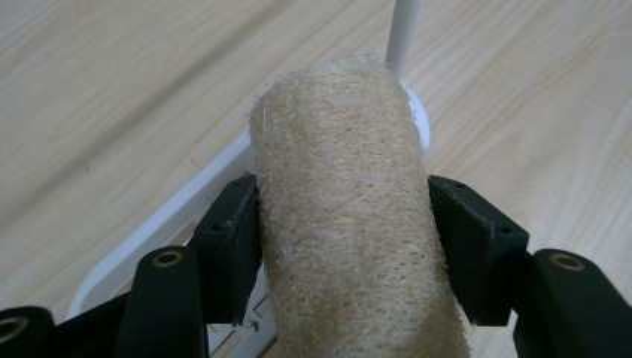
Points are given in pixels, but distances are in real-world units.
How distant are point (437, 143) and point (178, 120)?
125mm

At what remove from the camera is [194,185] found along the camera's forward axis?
0.425 feet

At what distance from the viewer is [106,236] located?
14.1 centimetres

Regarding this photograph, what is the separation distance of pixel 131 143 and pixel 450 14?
0.589 ft

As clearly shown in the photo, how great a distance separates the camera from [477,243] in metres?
0.07

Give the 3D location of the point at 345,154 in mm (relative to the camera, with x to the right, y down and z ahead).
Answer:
(6, -6, 72)

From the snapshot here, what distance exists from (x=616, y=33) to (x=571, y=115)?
0.192 feet

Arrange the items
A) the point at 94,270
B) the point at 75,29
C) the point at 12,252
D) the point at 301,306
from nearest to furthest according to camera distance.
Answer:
the point at 301,306 < the point at 94,270 < the point at 12,252 < the point at 75,29

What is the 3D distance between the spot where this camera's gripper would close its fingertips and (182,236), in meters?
0.07

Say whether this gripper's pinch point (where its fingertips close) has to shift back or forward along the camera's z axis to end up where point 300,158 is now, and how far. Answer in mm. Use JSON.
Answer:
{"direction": "back", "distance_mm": 39}

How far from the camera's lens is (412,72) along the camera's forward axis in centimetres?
16.3

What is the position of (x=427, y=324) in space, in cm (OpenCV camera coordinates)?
(2.2, 2.8, 6.3)

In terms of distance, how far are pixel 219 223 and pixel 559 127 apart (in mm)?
158

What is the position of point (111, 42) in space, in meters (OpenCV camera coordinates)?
(-0.115, -0.077, 0.180)

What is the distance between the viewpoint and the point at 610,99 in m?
0.15

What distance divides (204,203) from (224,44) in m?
0.09

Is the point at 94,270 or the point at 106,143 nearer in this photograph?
the point at 94,270

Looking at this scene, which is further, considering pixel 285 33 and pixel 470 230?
pixel 285 33

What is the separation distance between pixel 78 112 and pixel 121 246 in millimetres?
89

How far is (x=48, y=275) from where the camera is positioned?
137 millimetres

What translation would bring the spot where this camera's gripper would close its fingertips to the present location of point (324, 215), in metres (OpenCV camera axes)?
(-0.008, 0.000, -0.045)

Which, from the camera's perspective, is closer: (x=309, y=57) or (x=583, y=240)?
(x=583, y=240)

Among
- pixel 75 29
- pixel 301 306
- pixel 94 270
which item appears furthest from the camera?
pixel 75 29

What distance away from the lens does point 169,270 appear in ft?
0.20

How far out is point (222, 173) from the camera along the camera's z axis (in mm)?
133

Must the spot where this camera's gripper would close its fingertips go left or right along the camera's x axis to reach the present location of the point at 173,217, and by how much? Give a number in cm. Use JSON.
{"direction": "left", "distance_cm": 6.6}

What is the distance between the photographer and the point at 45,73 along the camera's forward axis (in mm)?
175
